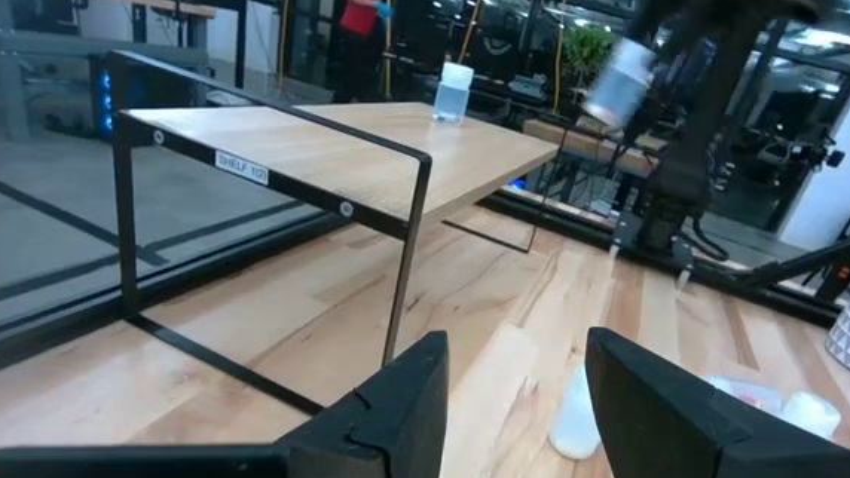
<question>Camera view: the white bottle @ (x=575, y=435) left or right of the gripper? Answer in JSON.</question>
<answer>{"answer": "right"}</answer>
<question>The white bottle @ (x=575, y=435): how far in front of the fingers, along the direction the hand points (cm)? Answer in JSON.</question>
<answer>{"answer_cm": 16.7}</answer>
